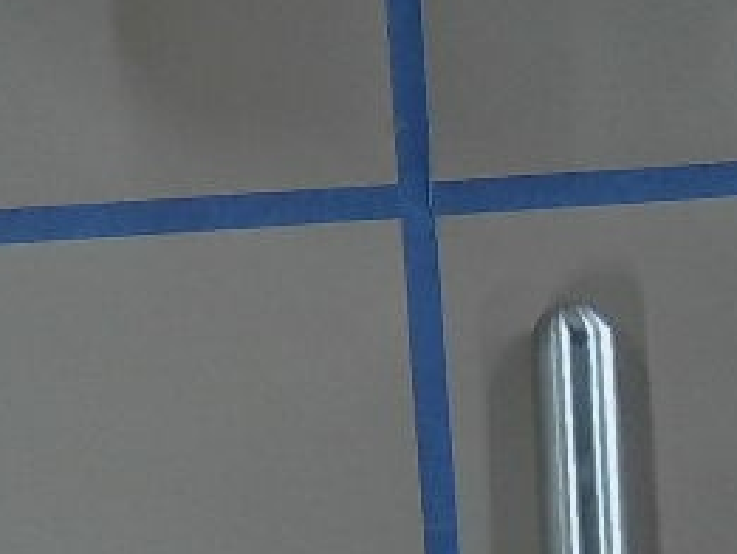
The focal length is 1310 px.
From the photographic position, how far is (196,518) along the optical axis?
0.371 meters

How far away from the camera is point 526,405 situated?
0.374 m

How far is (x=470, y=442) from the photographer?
373 mm

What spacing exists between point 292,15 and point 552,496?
6.10 inches

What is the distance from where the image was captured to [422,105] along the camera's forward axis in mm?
380

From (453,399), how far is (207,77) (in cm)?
11.5

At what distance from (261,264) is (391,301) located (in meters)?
0.038

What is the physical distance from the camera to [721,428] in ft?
1.228

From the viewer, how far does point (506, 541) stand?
1.218ft

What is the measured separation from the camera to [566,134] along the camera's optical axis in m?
0.380

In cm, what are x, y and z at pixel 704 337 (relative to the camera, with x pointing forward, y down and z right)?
(37.6, 1.7, 9.7)

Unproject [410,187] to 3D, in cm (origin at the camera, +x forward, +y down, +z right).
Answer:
(37.8, -2.5, 1.2)

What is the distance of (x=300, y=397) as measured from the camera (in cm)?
37.4

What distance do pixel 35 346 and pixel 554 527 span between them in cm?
15.5

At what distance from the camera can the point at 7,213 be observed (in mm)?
376

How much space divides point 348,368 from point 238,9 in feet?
0.348

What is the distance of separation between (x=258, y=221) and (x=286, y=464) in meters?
0.070

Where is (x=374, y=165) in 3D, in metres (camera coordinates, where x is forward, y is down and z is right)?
(0.379, -0.032, 0.002)
